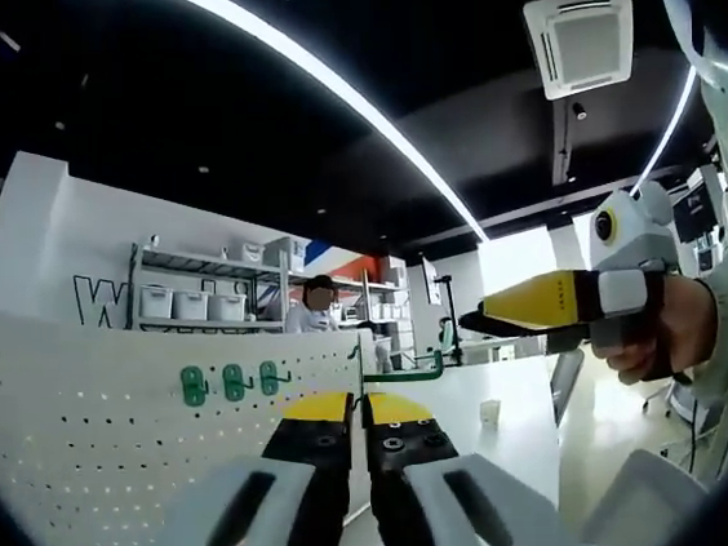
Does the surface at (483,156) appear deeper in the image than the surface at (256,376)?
Yes
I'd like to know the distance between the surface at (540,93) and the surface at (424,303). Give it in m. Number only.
4.37
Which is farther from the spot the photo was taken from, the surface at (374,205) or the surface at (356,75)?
surface at (374,205)
